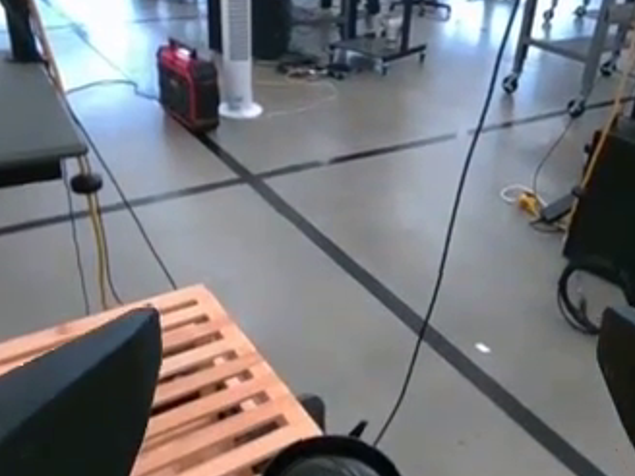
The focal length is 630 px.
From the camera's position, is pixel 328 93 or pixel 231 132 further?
pixel 328 93

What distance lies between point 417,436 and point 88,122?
272.8 centimetres

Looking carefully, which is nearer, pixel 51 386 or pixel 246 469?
pixel 51 386

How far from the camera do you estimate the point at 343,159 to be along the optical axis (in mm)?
3283

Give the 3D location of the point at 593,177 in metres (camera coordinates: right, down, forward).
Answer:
(1.010, -0.224, 2.267)

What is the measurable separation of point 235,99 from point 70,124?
113.08 inches

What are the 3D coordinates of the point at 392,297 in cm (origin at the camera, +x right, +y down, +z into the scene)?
(27.0, 21.2, 227.2)

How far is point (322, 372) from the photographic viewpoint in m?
1.923

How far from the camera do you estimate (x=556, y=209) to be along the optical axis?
280.7 centimetres

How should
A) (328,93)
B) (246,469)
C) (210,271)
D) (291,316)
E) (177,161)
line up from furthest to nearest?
(328,93)
(177,161)
(210,271)
(291,316)
(246,469)

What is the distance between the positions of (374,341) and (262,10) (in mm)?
3092

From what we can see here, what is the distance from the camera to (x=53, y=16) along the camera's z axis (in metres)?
5.214

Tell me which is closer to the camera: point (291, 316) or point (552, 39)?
point (291, 316)

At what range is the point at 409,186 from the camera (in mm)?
3046

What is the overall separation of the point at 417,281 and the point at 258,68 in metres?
2.788

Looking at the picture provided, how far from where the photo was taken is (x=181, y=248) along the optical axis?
8.196ft

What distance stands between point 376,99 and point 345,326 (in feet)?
7.753

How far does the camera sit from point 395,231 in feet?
8.766

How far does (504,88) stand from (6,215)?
3.342 metres

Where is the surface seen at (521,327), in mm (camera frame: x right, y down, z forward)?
(703, 309, 2152)

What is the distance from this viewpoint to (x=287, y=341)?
80.32 inches

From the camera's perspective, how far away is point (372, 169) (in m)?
3.202

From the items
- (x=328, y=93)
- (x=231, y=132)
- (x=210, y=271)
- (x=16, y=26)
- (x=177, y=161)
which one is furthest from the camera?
(x=328, y=93)
